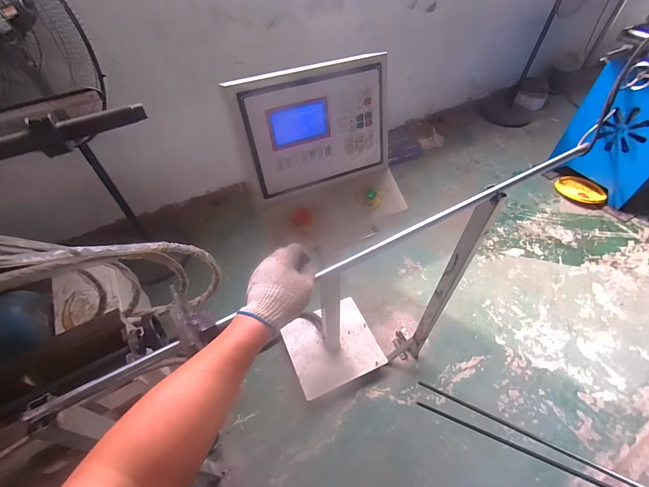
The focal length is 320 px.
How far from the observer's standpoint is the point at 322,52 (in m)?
1.97

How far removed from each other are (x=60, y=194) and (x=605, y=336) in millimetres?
2816

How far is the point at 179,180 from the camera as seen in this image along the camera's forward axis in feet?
6.25

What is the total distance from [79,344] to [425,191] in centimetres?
211.5

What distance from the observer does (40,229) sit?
165.5 cm

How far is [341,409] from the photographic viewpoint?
1356 millimetres

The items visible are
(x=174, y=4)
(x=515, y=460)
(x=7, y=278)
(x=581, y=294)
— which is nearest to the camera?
(x=7, y=278)

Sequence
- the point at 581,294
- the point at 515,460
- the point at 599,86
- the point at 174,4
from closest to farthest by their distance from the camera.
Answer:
1. the point at 515,460
2. the point at 174,4
3. the point at 581,294
4. the point at 599,86

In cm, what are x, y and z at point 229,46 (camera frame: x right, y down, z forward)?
(-48.9, -101.2, 164.7)

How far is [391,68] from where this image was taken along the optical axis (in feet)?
7.50

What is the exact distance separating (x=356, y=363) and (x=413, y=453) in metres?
0.40

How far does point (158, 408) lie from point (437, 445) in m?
1.30

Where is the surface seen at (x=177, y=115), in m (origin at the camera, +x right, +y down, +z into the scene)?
(-0.796, -0.691, 1.729)

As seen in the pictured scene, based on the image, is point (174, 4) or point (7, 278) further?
point (174, 4)

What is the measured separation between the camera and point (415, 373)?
147.7 cm

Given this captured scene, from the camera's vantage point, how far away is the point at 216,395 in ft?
1.19

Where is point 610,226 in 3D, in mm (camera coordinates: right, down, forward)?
(1815, -109, 2034)

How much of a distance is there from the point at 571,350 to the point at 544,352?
0.417 feet

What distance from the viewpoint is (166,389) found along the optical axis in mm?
349

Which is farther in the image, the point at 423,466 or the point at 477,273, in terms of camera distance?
the point at 477,273

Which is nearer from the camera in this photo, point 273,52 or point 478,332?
point 478,332

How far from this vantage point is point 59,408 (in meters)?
0.46

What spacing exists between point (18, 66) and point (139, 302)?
0.86 m
